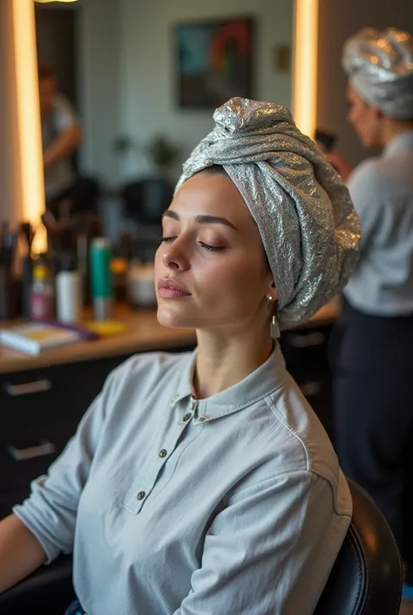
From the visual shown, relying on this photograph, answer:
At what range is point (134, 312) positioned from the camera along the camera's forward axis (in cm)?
212

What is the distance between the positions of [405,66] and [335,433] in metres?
1.00

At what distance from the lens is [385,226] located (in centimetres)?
183

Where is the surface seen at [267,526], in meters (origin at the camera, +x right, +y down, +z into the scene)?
(0.07, 0.26, 0.89)

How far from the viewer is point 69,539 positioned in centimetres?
119

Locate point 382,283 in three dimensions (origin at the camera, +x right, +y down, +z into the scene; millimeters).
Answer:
(435, -58, 1880)

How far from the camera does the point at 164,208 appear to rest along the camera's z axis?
2189mm

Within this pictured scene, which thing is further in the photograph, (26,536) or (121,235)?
(121,235)

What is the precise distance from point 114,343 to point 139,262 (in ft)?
1.49

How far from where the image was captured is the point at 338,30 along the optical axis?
2.62m

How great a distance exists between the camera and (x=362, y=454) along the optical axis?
1982mm

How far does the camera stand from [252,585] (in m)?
0.89

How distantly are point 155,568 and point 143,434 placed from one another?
220mm

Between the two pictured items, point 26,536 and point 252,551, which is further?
point 26,536

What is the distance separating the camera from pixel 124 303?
7.24 ft

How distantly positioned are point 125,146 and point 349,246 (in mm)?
1335

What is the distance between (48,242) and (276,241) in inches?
47.1

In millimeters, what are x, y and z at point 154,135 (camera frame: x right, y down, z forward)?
(-156, -516, 2279)

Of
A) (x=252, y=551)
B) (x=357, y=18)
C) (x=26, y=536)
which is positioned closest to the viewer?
(x=252, y=551)

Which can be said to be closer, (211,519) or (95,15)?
(211,519)

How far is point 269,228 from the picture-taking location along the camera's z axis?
98 centimetres

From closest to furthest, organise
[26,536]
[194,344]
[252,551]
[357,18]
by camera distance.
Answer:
[252,551], [26,536], [194,344], [357,18]

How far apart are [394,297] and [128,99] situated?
954 mm
